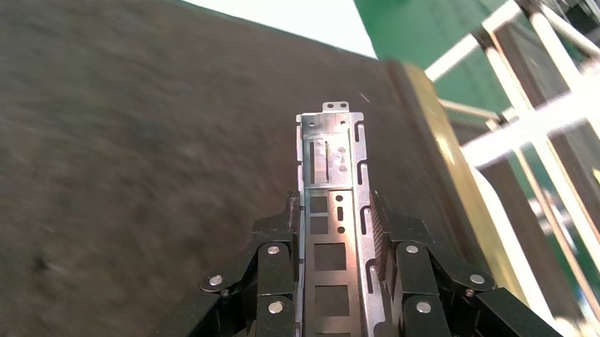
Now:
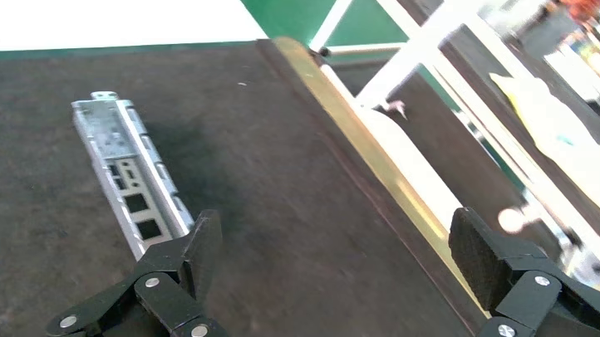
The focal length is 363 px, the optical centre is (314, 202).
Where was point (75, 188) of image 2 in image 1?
[178, 148]
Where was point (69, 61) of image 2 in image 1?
[211, 19]
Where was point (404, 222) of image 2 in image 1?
hidden
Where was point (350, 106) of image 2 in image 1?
[463, 156]
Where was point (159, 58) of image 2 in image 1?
[294, 46]
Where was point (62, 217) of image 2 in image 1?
[156, 175]
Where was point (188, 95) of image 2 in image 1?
[313, 91]
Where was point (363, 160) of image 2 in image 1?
[467, 218]
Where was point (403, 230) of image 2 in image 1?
hidden
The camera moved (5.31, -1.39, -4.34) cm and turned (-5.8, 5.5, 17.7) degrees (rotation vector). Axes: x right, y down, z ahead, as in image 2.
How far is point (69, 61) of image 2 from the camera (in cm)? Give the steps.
In image 1: (211, 19)
Lens distortion: small
With the camera's turn undone = (211, 19) rotated by (5.8, -5.5, -17.7) degrees = (103, 13)
Parallax in y = 13 - 61 = -48 px
Pixels from centre = 13 - 202 = -189 px
Depth = (focal length * move down - pixels from centre * move ahead) / parallax = (363 * (-1.39) - (-189) * (-4.34)) / (-48) = (-504.57 - 820.26) / (-48) = -1324.83 / (-48) = 27.6 cm
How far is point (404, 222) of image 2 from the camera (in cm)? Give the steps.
In image 1: hidden, so can't triangulate
Depth by eye ≈ 39.8 cm
